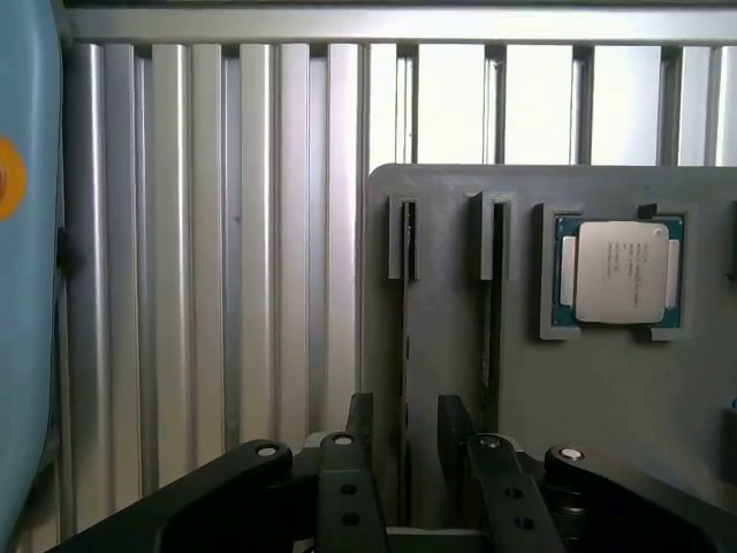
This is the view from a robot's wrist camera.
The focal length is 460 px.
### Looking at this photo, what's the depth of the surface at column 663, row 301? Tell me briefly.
I'd say 186 millimetres.

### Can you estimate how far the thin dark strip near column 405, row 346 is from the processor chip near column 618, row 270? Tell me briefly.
Somewhere around 93 millimetres.

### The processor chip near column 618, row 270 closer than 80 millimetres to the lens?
no

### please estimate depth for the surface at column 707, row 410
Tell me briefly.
Its depth is about 201 millimetres.

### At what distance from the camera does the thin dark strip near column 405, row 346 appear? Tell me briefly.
194 millimetres.

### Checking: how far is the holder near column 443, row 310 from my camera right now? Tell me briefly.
The camera is 202 millimetres from the holder near column 443, row 310.

